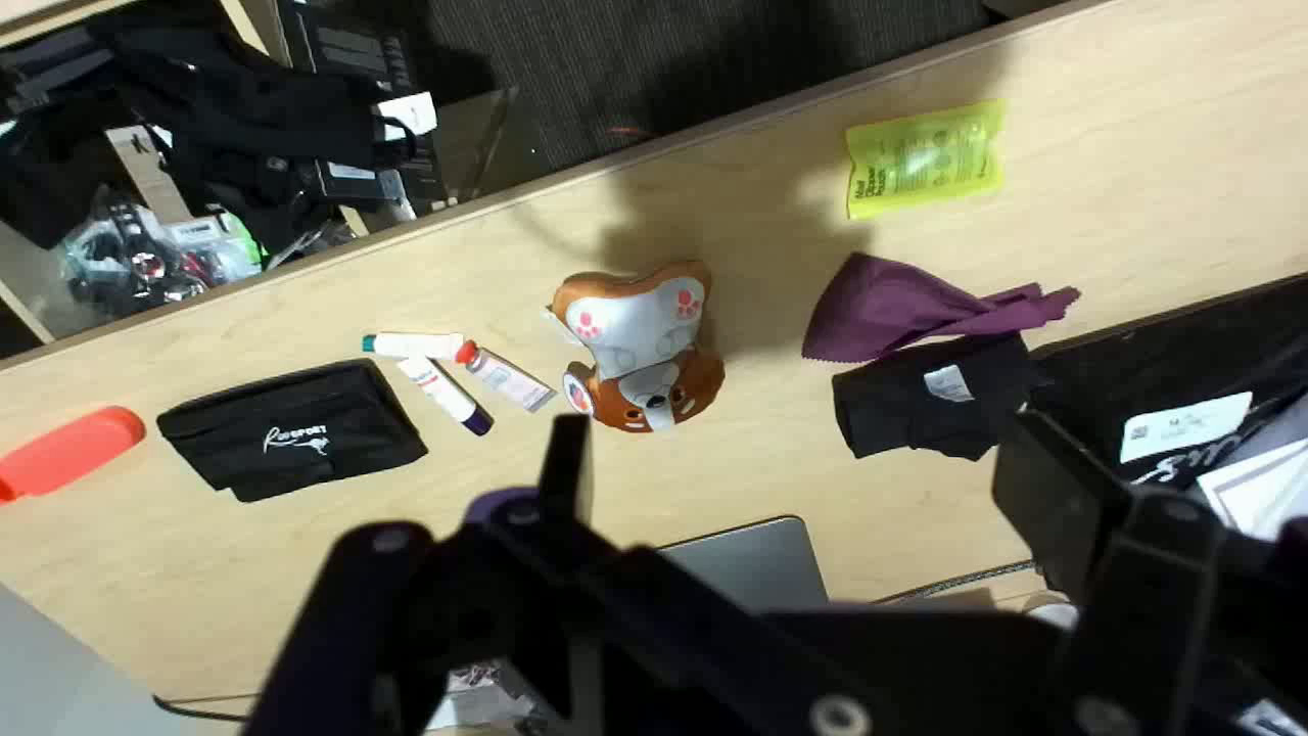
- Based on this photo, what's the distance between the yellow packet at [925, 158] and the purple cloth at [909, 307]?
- About 10.7 cm
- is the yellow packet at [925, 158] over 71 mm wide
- Nope
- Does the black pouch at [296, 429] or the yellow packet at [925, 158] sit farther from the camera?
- The black pouch
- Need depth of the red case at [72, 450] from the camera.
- About 56.8 cm
